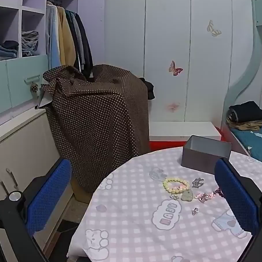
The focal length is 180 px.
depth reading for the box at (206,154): 0.5 m.
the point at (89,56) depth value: 1.3 m.
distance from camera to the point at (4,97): 0.7 m.
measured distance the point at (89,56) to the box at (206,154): 1.2 m.
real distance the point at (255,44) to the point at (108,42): 1.4 m.
